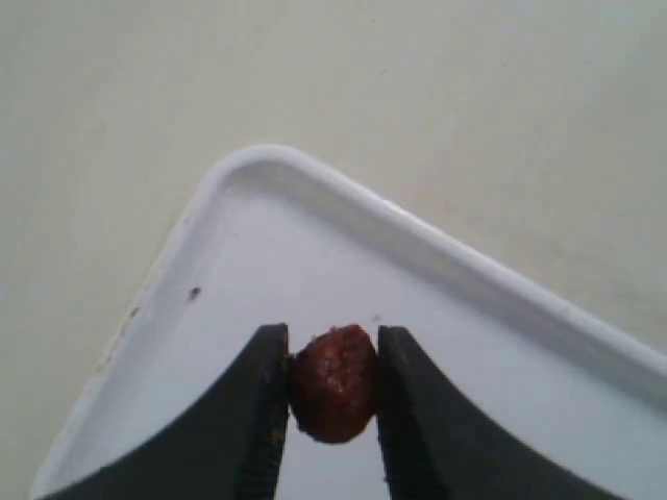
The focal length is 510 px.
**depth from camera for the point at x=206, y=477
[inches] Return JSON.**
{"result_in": 2.4}

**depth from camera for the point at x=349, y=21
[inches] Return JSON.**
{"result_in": 8.1}

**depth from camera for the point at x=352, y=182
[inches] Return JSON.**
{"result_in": 7.8}

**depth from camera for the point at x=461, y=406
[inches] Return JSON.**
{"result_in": 3.2}

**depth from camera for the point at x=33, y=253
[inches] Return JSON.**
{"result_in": 8.6}

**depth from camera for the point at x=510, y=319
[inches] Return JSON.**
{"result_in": 7.8}

